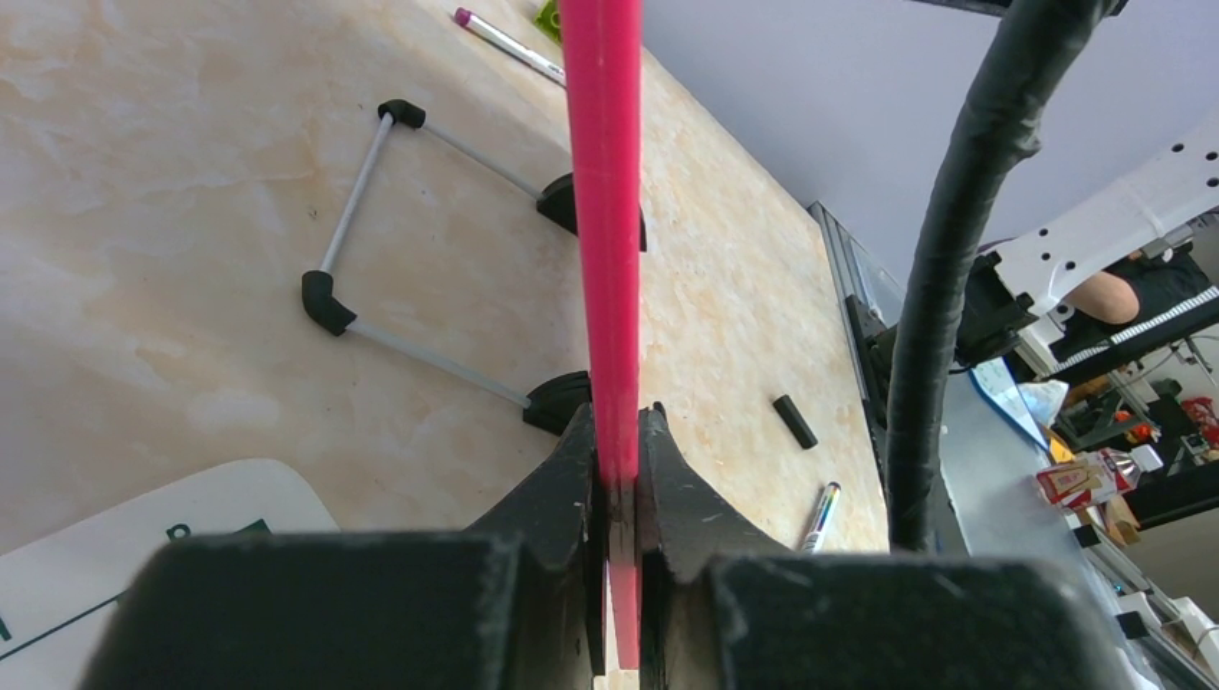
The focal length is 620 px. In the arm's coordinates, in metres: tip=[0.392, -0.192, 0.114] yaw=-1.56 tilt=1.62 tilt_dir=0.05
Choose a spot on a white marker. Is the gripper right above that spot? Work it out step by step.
White marker: pixel (522, 53)
Spot straight below the gripper: (432, 570)
Offset right in the image ~ -0.020 m (measured in the arm's xy plane; from this camera angle, the point appears right of the landing spot)
Offset up in the image ~ 0.390 m
Image right, in the arm's axes = (cos(yaw), sin(yaw)) = (cos(-1.56), sin(-1.56)) = (0.011, -1.000)
Image up, in the arm's axes = (-sin(yaw), cos(yaw)) = (1.000, 0.011)
Move = offset right * image right + offset up * image up = -0.020 * (0.011, -1.000) + 0.390 * (1.000, 0.011) = (0.390, 0.024) m
Target = tip + move = (0.392, -0.192) + (0.390, 0.024) = (0.782, -0.168) m
Length of the move = sqrt(0.390**2 + 0.024**2) = 0.391 m
Lined up (within 0.02 m)? 0.391 >= 0.02, so no
